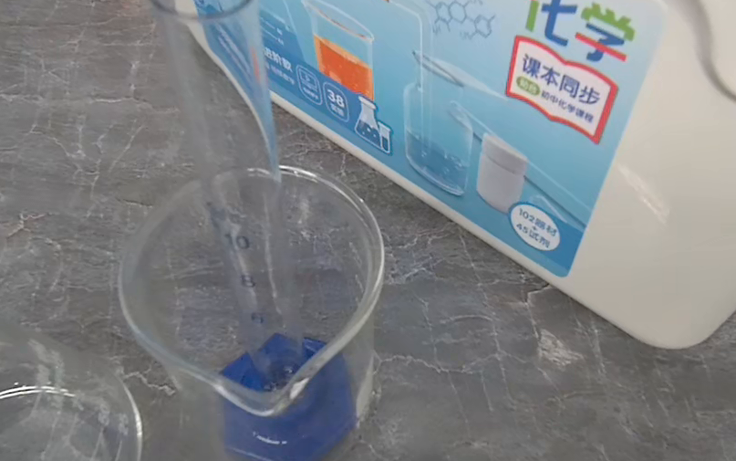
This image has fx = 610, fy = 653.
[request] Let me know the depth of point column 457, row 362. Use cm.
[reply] 20.5
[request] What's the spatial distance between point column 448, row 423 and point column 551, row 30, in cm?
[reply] 11.2
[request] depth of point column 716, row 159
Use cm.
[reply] 14.4
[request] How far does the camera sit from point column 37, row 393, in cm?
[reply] 19.7
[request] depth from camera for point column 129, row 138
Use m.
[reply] 0.269
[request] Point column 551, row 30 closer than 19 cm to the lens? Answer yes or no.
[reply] yes
